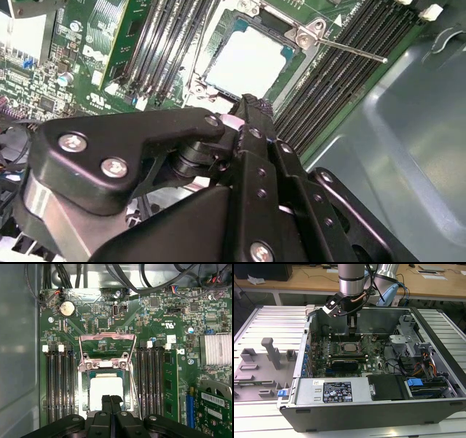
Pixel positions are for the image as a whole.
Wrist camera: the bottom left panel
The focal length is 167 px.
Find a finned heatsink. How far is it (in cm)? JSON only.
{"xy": [217, 350], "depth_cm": 22.6}
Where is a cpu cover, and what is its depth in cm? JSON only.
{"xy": [107, 337], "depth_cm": 23.4}
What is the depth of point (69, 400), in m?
0.224
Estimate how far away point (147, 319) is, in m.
0.236
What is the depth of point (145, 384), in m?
0.228
